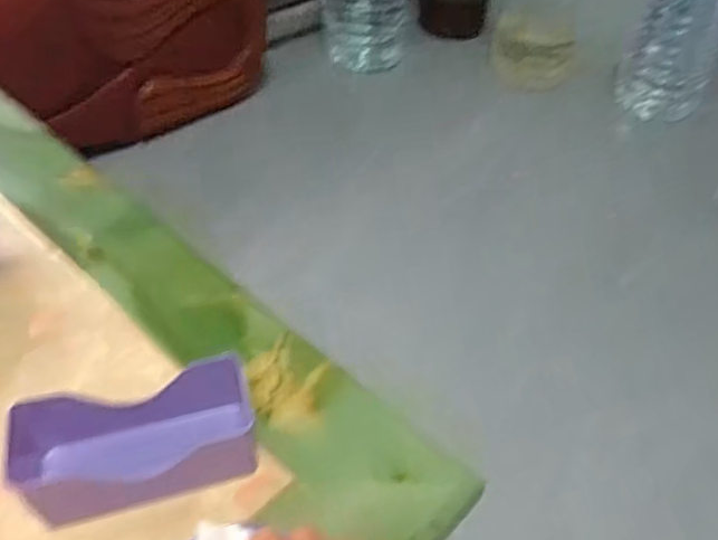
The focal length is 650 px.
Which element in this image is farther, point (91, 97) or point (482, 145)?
point (482, 145)

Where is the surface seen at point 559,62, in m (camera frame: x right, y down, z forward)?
(0.537, -0.552, 1.721)

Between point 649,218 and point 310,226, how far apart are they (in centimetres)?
94.5

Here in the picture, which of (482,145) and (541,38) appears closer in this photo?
(541,38)

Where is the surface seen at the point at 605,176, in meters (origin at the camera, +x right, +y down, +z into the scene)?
(0.680, -0.258, 1.749)

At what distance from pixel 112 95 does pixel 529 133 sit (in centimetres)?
108.0

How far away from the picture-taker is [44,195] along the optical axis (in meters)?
0.666

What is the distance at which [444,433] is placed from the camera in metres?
1.734

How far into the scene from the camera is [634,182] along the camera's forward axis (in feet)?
5.609

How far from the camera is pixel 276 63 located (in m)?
1.790

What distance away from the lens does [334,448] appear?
48.0 centimetres

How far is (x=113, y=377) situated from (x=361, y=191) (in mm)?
1476

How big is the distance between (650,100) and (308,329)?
3.615 ft

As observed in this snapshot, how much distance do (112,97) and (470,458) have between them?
3.992ft

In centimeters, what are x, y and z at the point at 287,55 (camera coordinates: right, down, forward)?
(-18.5, -56.8, 179.4)

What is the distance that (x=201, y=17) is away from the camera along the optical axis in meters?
1.559

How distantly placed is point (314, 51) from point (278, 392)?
1474 mm

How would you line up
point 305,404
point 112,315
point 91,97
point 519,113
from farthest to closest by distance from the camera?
point 519,113 > point 91,97 > point 112,315 > point 305,404

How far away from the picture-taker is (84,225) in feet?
2.107

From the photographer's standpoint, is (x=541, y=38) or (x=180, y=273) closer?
(x=180, y=273)

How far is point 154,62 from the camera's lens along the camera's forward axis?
150.0 cm

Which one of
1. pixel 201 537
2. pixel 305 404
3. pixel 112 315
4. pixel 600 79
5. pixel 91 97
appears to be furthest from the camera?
pixel 600 79

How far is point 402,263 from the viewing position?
6.313ft
